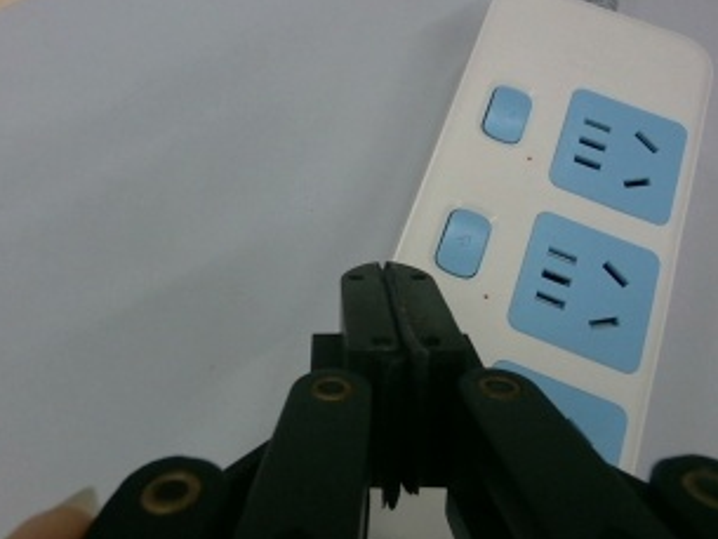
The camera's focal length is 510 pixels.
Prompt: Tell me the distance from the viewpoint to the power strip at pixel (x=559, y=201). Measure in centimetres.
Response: Approximately 14.0 cm.

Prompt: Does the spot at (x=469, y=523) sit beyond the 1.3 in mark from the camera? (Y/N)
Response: Y.

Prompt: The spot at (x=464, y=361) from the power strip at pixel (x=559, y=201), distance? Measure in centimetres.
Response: Looks like 7.9 cm.

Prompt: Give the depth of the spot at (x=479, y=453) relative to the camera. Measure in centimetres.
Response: It's roughly 6.6 cm from the lens.

